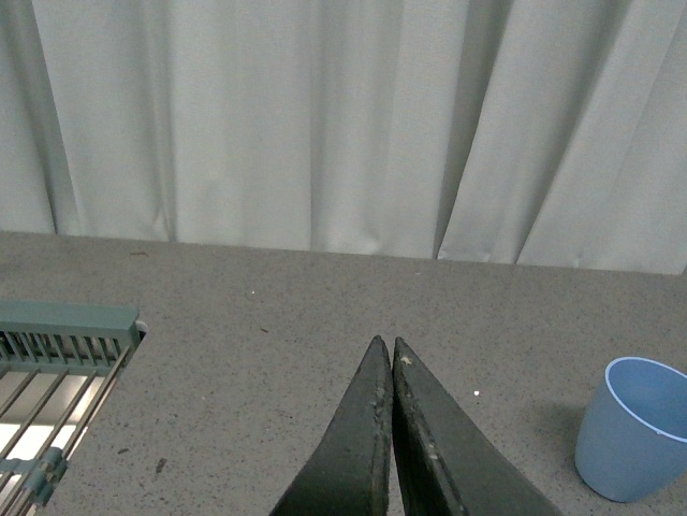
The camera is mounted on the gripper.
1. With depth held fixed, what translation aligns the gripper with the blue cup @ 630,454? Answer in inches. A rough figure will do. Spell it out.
eight inches right / eight inches down
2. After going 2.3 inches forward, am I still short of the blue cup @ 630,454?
yep
